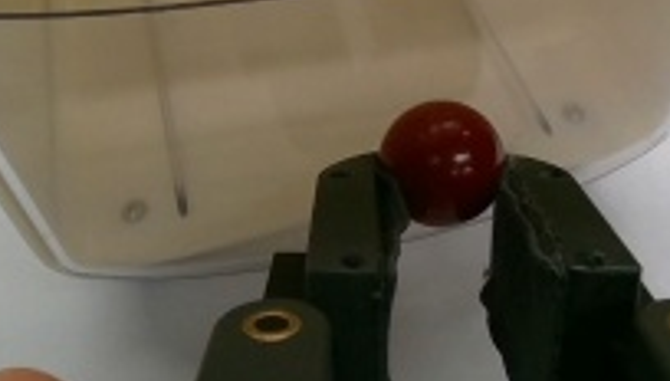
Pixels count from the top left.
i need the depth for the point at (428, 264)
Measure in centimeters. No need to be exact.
15 centimeters.
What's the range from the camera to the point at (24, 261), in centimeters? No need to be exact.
16 centimeters.
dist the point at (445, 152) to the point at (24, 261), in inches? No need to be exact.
4 inches.
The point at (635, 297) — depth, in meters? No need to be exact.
0.07 meters.
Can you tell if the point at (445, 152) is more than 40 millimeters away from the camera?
Yes.
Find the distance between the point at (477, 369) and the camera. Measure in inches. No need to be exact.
5 inches.
